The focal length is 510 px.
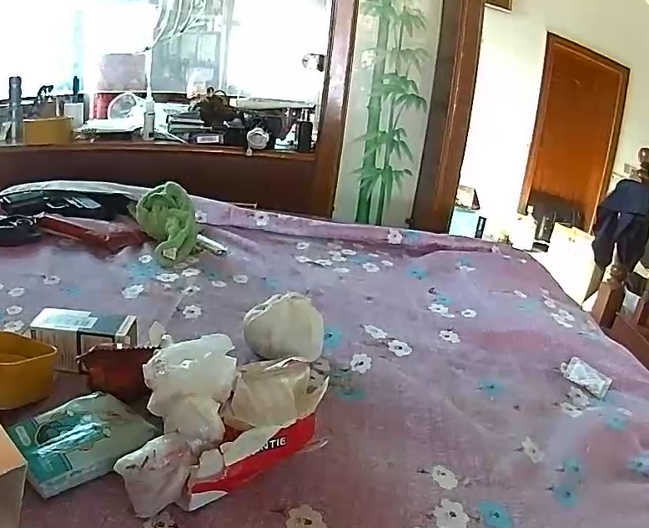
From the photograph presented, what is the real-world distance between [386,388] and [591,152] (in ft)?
16.71

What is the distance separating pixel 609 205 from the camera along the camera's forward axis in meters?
2.66

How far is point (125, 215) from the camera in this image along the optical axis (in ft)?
2.42

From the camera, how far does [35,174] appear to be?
3.015ft

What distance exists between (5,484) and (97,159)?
85.5 centimetres

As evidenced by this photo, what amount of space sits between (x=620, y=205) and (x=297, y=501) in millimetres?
2955

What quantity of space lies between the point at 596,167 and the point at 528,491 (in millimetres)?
5158

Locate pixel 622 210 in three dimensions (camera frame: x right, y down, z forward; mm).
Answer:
(1707, -405, 2576)

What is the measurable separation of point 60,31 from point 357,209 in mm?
820

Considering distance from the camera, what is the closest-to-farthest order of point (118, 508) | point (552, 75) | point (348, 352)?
point (118, 508) < point (348, 352) < point (552, 75)

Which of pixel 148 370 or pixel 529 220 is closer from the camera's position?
pixel 148 370

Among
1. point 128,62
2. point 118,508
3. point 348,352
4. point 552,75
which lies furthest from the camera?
point 552,75

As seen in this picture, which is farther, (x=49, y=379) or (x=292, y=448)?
(x=49, y=379)

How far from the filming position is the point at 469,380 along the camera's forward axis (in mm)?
431

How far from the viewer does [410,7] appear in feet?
3.45

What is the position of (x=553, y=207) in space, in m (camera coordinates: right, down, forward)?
(2.163, -0.632, 4.505)

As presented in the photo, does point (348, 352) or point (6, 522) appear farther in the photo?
point (348, 352)

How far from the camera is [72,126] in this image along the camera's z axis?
3.092 ft

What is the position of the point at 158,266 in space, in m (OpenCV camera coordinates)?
(-0.185, 0.000, 0.557)

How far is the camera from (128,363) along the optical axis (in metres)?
0.28

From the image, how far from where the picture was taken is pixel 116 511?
22.4cm

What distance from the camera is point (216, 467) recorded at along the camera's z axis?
23.4 centimetres

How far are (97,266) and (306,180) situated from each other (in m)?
0.55
